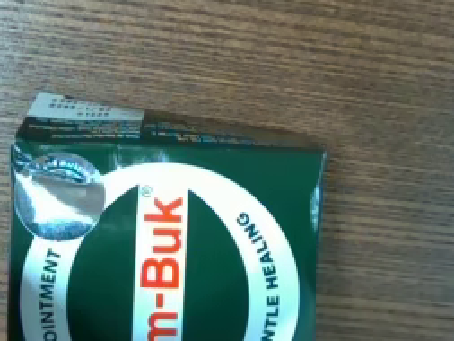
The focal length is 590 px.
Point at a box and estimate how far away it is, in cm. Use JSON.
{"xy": [167, 225], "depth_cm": 11.5}
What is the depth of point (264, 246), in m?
0.117
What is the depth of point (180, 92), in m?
0.141
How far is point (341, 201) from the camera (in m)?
0.144
